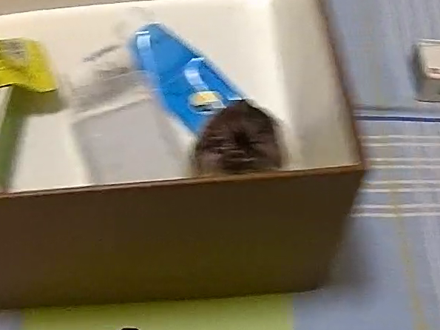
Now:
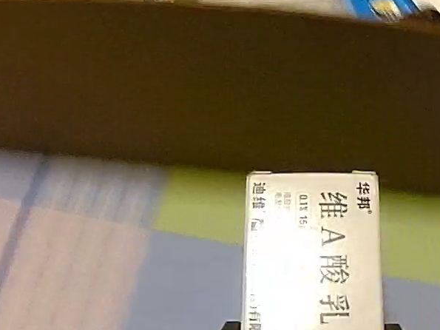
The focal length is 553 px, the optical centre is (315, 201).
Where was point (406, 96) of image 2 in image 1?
[204, 233]
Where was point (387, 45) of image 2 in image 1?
[164, 200]
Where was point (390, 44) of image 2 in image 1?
[167, 199]
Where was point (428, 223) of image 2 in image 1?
[271, 323]
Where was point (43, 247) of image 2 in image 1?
out of view
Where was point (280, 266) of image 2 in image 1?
out of view
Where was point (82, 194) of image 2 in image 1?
out of view
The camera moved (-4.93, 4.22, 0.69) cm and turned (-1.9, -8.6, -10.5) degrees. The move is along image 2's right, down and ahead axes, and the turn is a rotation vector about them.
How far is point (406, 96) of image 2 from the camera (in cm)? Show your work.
Same point in image 1: (204, 233)
Lens distortion: small
Without the rotation = (204, 233) rotated by (1.9, 8.6, 10.5) degrees = (286, 201)
Shift in x = 286 - 406 = -120 px
Pixels from centre = 286 - 315 = -29 px
Depth = (focal length * move right - pixels from centre * move ahead) / shift = (553 * (-4.93) - (-29) * 0.69) / (-120) = (-2726.29 - (-20.01)) / (-120) = -2706.28 / (-120) = 22.6 cm
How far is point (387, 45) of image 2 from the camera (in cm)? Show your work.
Same point in image 1: (164, 200)
Lens distortion: too large to triangulate
Depth ≈ 19.2 cm
